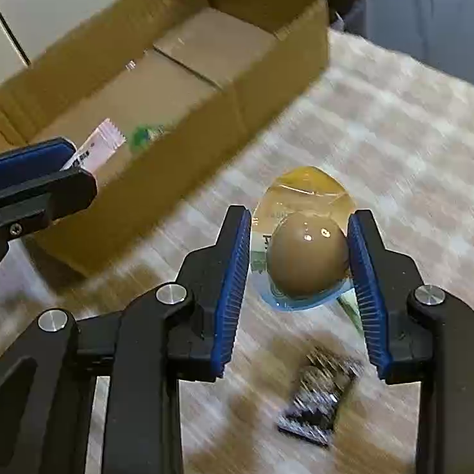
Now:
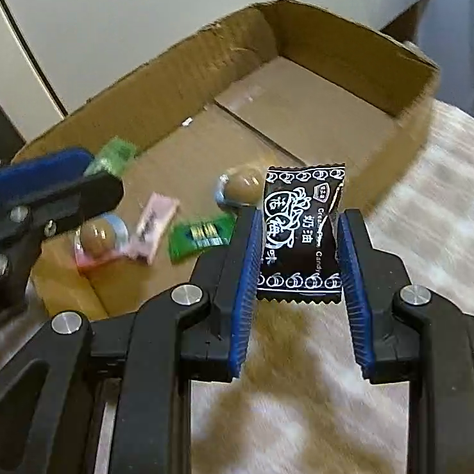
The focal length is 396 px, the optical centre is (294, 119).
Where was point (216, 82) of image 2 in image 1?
[153, 30]
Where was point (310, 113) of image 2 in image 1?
[231, 50]
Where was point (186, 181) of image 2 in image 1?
[127, 113]
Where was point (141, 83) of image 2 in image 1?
[90, 34]
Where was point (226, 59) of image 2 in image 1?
[161, 11]
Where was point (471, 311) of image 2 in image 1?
[361, 202]
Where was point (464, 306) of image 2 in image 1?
[354, 197]
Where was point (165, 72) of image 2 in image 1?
[110, 24]
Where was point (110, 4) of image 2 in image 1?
out of view
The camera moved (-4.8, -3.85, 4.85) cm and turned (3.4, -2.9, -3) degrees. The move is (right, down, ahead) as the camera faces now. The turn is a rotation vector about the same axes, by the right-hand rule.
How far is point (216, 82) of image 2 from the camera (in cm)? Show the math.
In image 1: (153, 30)
Lens distortion: too large to triangulate
Depth by eye ≈ 32.0 cm
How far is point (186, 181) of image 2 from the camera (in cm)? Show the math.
In image 1: (127, 113)
Lens distortion: too large to triangulate
Depth by eye ≈ 26.8 cm
